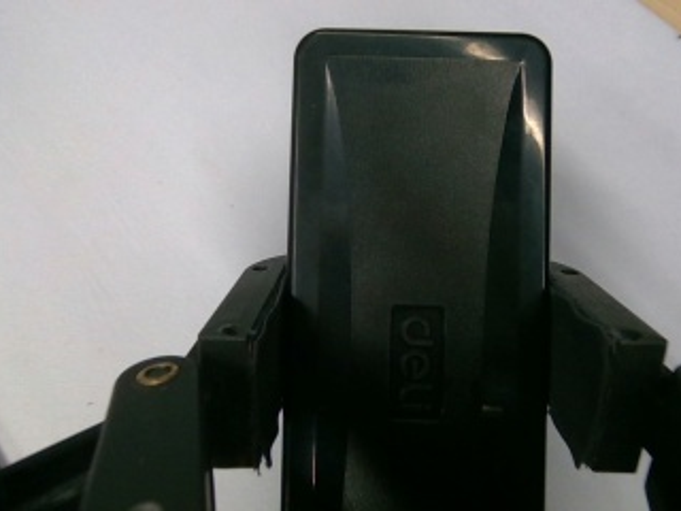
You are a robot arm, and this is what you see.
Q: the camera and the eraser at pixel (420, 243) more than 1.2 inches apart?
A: yep
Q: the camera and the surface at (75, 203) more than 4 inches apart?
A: yep
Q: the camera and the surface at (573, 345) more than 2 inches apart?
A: yep
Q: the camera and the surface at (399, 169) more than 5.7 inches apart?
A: nope
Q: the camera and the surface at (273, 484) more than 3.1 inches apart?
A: yep
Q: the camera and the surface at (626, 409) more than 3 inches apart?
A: nope
